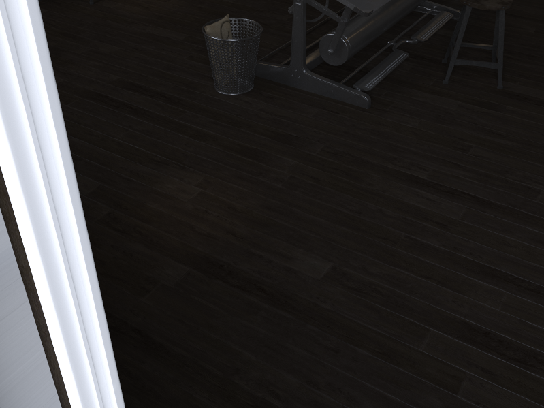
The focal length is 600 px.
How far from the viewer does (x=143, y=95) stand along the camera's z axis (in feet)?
11.8

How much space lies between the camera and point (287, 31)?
4402 mm

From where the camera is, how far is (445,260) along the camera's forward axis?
96.5 inches

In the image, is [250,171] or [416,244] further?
[250,171]

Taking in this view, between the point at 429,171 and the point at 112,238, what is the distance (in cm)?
153

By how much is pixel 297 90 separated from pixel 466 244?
5.09ft

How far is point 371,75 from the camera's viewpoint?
3.64 m

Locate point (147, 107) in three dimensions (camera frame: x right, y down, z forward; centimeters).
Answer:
(-71, -56, 346)

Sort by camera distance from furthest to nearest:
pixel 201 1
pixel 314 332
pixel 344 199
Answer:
pixel 201 1 → pixel 344 199 → pixel 314 332

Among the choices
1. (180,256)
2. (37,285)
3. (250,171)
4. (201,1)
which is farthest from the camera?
(201,1)

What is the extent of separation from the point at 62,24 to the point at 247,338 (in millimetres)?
3277

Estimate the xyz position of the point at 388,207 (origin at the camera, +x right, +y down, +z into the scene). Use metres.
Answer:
(0.53, 0.02, 2.73)

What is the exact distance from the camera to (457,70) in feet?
12.8

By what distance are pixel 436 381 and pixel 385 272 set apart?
516 millimetres

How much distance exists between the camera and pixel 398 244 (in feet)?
8.29

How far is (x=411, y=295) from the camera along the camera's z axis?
7.55 feet

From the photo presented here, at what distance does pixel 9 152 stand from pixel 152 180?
8.73ft

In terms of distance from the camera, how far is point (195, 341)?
7.01ft

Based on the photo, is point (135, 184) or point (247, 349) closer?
point (247, 349)

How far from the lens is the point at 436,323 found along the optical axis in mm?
2193

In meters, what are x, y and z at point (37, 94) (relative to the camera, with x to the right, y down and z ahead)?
(-0.10, -0.05, 0.27)

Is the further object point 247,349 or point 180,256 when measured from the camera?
point 180,256

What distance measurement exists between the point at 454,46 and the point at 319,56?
0.94m
